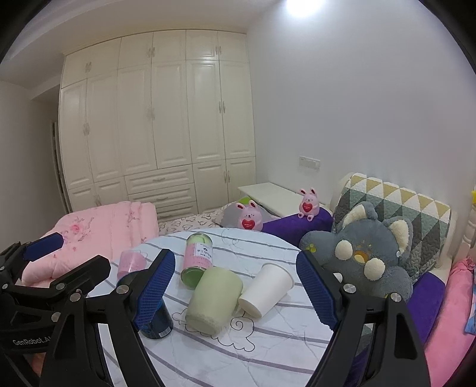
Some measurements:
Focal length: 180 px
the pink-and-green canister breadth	61mm
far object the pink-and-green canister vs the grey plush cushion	the grey plush cushion
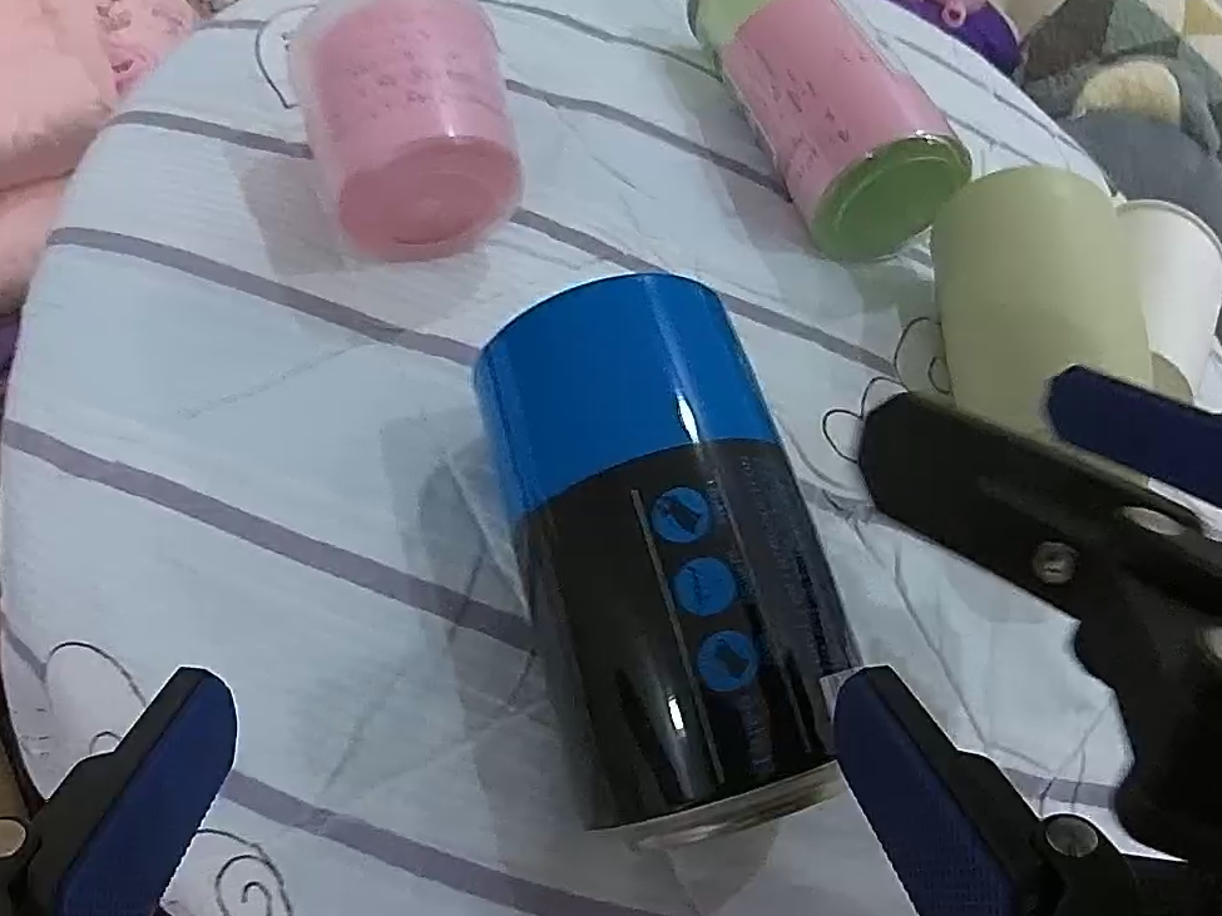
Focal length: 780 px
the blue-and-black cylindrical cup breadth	57mm
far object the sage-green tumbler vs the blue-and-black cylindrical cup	the sage-green tumbler
